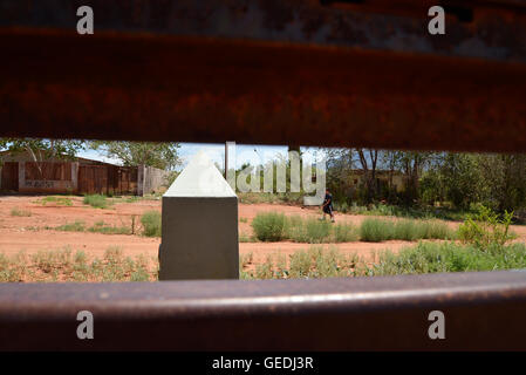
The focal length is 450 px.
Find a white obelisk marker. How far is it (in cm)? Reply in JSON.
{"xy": [199, 225], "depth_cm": 433.6}
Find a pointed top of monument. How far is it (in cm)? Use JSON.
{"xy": [199, 179], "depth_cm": 469.8}
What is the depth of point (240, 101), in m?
2.073
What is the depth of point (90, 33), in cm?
191.2
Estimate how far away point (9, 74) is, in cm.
202.2
